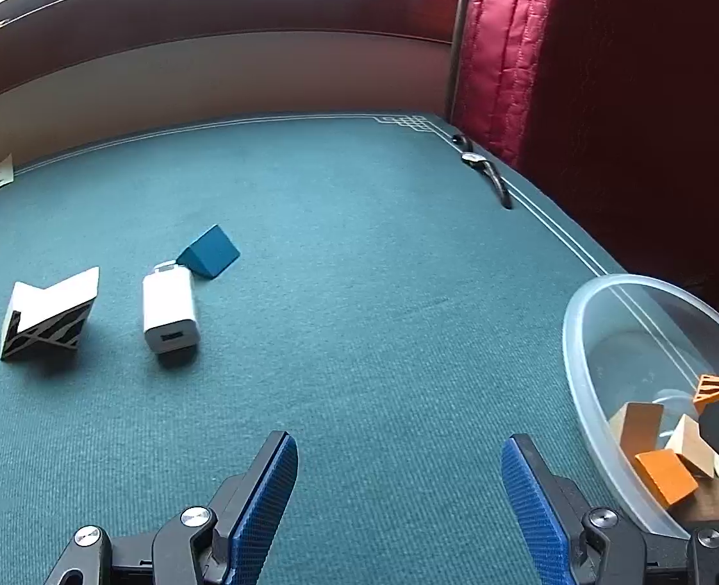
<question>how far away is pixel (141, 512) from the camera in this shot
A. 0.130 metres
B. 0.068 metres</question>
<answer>A. 0.130 metres</answer>
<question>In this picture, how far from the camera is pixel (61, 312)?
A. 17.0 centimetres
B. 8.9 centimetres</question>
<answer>A. 17.0 centimetres</answer>
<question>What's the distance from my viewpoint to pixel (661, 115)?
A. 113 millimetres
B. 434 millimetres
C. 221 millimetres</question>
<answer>B. 434 millimetres</answer>
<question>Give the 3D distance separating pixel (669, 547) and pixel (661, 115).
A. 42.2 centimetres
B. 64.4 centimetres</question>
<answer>B. 64.4 centimetres</answer>
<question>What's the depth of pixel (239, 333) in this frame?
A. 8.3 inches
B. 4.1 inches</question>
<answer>A. 8.3 inches</answer>
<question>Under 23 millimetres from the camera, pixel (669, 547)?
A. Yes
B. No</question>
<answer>B. No</answer>
